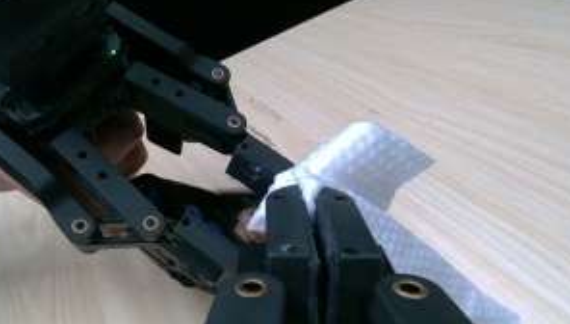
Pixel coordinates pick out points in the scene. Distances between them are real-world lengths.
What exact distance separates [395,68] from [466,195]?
170 millimetres

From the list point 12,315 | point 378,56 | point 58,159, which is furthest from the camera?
point 378,56

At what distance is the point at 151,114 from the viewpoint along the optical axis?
17.1 cm

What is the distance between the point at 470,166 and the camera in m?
0.261

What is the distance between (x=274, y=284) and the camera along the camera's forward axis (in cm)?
6.6

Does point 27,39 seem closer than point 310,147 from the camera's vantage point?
Yes

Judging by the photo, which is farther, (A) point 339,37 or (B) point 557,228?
(A) point 339,37

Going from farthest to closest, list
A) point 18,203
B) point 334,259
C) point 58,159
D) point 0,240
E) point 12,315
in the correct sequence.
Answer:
point 18,203 → point 0,240 → point 12,315 → point 58,159 → point 334,259

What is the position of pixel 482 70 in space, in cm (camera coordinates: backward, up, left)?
(-34.5, 7.2, -15.6)

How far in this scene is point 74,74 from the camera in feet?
0.486

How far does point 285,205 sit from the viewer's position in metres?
0.093

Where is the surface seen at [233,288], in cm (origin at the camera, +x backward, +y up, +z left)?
(-6.6, -2.0, 0.8)

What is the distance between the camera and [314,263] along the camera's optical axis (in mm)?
73

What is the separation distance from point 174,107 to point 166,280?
4.99 inches

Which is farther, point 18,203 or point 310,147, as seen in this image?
point 18,203

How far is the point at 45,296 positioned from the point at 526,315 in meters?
0.269

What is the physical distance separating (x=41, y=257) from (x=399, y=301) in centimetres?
29.7

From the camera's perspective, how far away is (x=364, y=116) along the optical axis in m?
0.332

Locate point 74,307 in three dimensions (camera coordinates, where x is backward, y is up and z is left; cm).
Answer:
(-24.2, -8.8, 12.8)

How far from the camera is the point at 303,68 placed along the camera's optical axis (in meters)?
0.423

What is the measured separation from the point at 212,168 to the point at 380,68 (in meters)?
0.179

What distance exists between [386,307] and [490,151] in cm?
23.7

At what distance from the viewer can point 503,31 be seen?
0.386 meters
